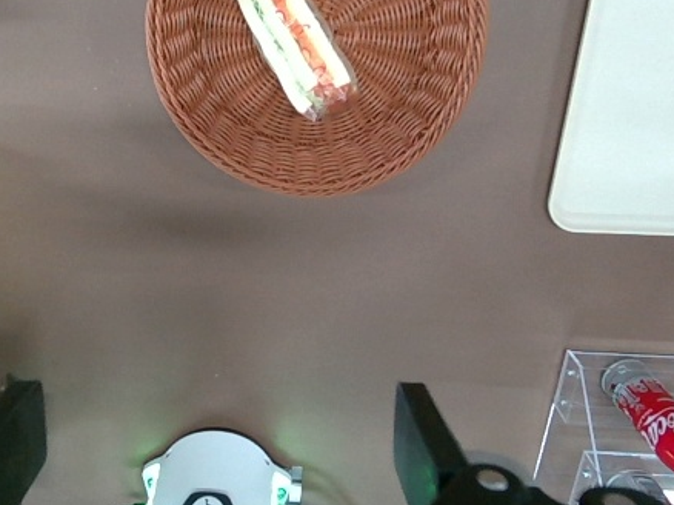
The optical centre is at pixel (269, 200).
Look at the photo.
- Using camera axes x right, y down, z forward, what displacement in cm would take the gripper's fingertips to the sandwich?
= (3.3, -18.0, 31.3)
